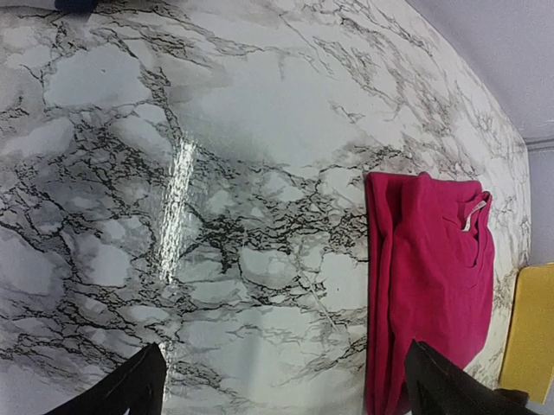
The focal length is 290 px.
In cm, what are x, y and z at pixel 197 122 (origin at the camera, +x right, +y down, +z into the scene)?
(-4.7, -5.0, 15.2)

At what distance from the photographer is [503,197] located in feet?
1.336

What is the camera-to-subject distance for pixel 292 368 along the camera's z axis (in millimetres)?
177

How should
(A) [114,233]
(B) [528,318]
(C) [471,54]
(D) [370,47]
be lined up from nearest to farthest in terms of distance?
(A) [114,233]
(D) [370,47]
(C) [471,54]
(B) [528,318]

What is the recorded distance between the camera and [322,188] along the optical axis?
0.194 m

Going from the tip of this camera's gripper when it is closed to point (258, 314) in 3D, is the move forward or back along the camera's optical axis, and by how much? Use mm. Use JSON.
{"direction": "forward", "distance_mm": 73}

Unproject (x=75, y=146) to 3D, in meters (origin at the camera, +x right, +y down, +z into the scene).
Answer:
(-0.103, -0.033, 0.118)

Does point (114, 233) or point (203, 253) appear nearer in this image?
point (114, 233)

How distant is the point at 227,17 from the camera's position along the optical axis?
0.161 m

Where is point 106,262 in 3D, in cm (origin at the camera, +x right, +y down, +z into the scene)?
(-8.7, 2.4, 12.5)

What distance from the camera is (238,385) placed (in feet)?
0.515

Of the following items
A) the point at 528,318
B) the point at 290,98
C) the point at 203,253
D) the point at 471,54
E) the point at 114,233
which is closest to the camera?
the point at 114,233

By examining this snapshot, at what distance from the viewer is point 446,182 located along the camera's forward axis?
0.856 feet

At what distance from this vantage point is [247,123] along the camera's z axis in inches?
6.58

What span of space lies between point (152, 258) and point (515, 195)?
62.7cm

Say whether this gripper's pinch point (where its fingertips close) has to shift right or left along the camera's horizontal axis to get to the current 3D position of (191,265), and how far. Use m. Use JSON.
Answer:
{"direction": "left", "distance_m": 0.049}

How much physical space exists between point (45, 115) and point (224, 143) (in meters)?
0.102

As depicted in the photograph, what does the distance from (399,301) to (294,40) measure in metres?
0.213

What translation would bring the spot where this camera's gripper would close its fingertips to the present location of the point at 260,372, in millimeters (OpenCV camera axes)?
(-15, 47, 72)

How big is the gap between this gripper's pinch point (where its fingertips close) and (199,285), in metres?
0.074

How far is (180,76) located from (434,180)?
0.235 metres

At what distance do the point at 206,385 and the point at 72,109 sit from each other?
16.9 cm

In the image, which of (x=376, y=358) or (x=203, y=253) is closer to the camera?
(x=203, y=253)

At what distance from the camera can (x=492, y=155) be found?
38.5 centimetres

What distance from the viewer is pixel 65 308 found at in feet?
0.367

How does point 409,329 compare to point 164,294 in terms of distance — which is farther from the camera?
point 409,329

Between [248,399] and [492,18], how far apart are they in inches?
20.96
